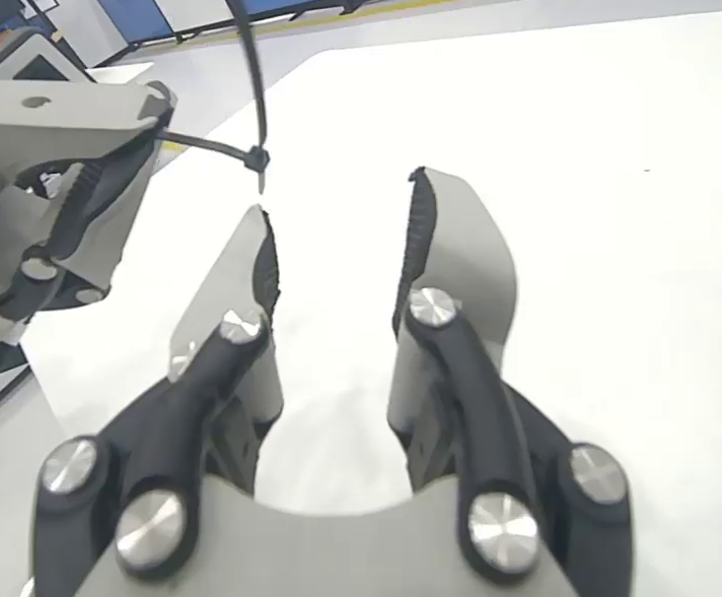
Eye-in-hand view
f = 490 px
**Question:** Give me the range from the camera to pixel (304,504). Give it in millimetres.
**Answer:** 249mm

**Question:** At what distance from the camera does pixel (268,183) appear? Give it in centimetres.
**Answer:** 47.3cm

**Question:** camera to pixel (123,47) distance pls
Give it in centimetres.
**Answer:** 465.7cm

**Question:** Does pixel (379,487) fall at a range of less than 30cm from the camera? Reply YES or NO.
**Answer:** YES

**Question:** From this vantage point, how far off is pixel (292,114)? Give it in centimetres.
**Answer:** 56.2cm

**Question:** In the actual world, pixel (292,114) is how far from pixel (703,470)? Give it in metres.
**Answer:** 0.526m

